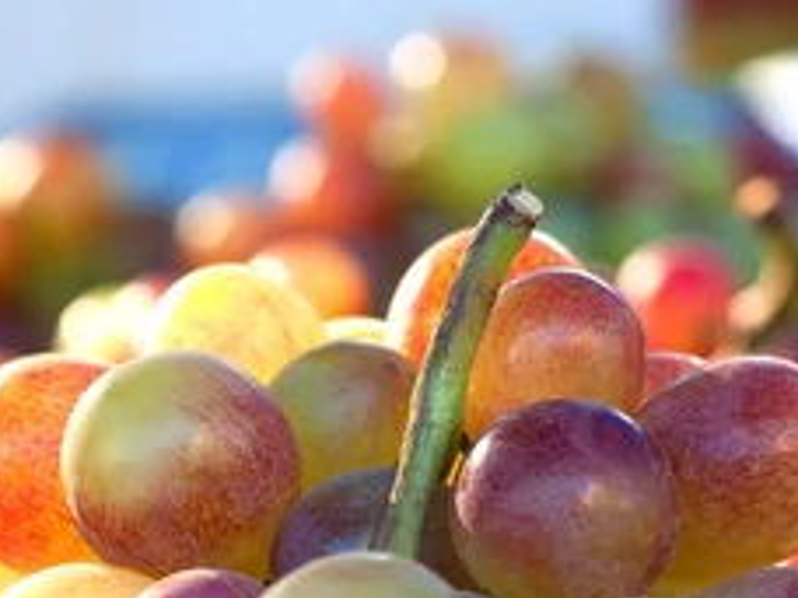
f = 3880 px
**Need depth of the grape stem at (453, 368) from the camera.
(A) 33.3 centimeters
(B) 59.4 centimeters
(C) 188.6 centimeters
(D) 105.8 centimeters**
(A)

